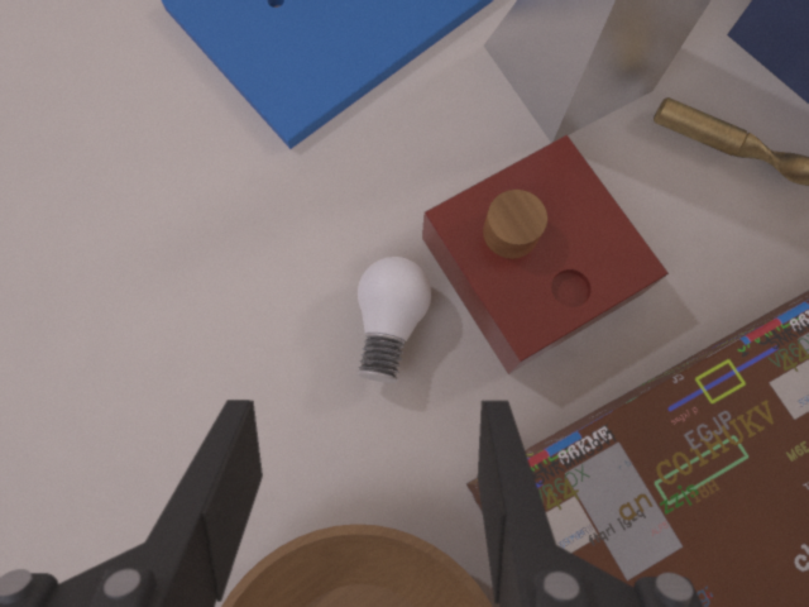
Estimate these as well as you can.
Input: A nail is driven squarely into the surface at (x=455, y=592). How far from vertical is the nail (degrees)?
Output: About 55 degrees.
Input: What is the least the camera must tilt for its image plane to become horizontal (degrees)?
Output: About 16 degrees.
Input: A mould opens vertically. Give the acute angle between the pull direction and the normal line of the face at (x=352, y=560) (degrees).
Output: About 46 degrees.
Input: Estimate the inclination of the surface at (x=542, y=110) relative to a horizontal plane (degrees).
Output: About 90 degrees.
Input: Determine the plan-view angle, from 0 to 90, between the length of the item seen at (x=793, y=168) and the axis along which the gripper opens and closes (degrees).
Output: About 27 degrees.
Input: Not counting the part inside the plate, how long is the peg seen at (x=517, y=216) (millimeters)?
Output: About 16 mm.
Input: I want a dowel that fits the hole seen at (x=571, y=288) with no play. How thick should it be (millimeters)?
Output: About 16 mm.
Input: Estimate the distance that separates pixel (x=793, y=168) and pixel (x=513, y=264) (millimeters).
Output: About 145 mm.
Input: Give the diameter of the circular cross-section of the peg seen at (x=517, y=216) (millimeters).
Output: About 23 mm.
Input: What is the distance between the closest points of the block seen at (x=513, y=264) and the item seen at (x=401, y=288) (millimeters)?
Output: About 11 mm.
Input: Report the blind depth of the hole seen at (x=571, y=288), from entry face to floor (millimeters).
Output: About 4 mm.
